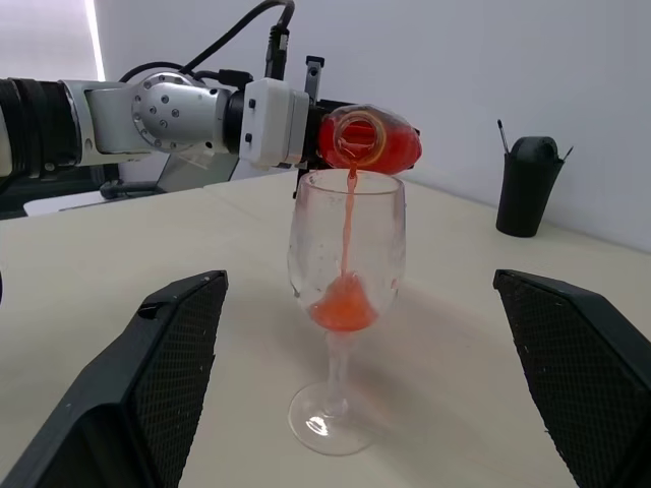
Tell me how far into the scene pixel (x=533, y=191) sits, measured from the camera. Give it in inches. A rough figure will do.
The depth is 23 inches.

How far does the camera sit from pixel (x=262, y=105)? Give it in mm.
It's about 232 millimetres away.

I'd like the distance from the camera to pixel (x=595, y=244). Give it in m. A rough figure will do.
The depth is 0.61 metres.

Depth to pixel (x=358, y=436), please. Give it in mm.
I'd say 282 millimetres.

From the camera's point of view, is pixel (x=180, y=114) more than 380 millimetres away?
No

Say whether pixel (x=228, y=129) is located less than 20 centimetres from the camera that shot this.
No

